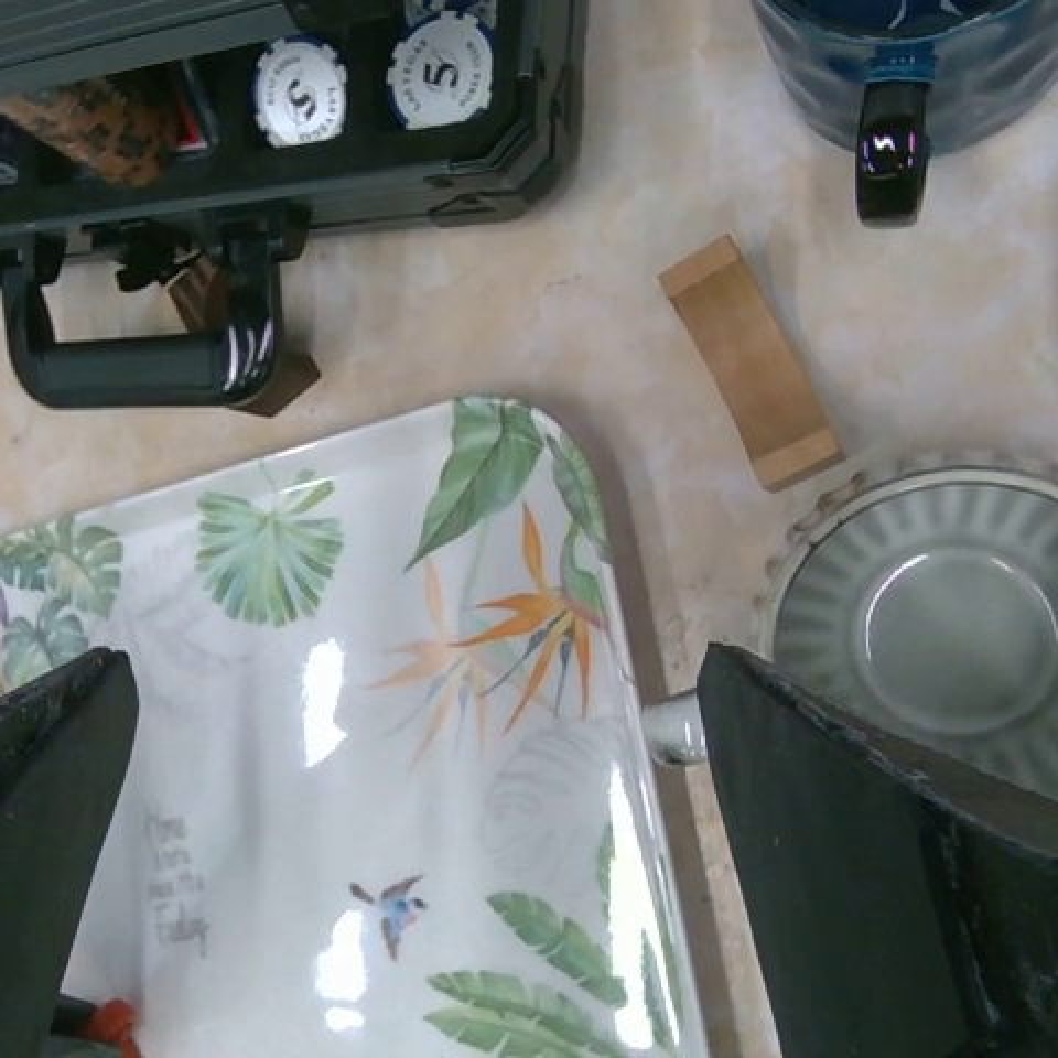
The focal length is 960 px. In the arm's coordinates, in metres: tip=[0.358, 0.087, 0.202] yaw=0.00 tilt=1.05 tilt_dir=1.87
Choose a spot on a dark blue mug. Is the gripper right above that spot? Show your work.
Dark blue mug: at (911, 76)
Where the gripper would land: (679, 651)
Error right in the image ≈ 0.076 m
Error up in the image ≈ 0.135 m
Image right, in the arm's axes = (cos(yaw), sin(yaw)) = (cos(0.00), sin(0.00)) = (1.000, 0.000)
Image up, in the arm's axes = (-sin(yaw), cos(yaw)) = (0.000, 1.000)
Move = error right × image right + error up × image up = 0.076 × (1.000, 0.000) + 0.135 × (0.000, 1.000) = (0.076, 0.135) m
New position = tip + move = (0.358, 0.087) + (0.076, 0.135) = (0.434, 0.222) m
Distance to move = √(0.076² + 0.135²) = 0.155 m
Lined up (within 0.02 m)? 0.155 ≥ 0.02, so no
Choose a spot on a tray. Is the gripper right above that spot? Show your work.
Tray: at (384, 887)
Where the gripper would land: (679, 651)
Error right in the image ≈ -0.110 m
Error up in the image ≈ -0.088 m
Image right, in the arm's axes = (cos(yaw), sin(yaw)) = (cos(0.00), sin(0.00)) = (1.000, 0.000)
Image up, in the arm's axes = (-sin(yaw), cos(yaw)) = (0.000, 1.000)
Move = error right × image right + error up × image up = -0.110 × (1.000, 0.000) + (-0.088) × (0.000, 1.000) = (-0.110, -0.088) m
New position = tip + move = (0.358, 0.087) + (-0.110, -0.088) = (0.248, -0.001) m
Distance to move = √((-0.110)² + (-0.088)²) = 0.141 m
Lined up (within 0.02 m)? 0.141 ≥ 0.02, so no
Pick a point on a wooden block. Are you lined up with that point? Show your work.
Wooden block: at (710, 285)
Where the gripper would land: (679, 651)
Error right in the image ≈ 0.018 m
Error up in the image ≈ 0.114 m
Image right, in the arm's axes = (cos(yaw), sin(yaw)) = (cos(0.00), sin(0.00)) = (1.000, 0.000)
Image up, in the arm's axes = (-sin(yaw), cos(yaw)) = (0.000, 1.000)
Move = error right × image right + error up × image up = 0.018 × (1.000, 0.000) + 0.114 × (0.000, 1.000) = (0.018, 0.114) m
New position = tip + move = (0.358, 0.087) + (0.018, 0.114) = (0.376, 0.201) m
Distance to move = √(0.018² + 0.114²) = 0.115 m
Lined up (within 0.02 m)? 0.115 ≥ 0.02, so no
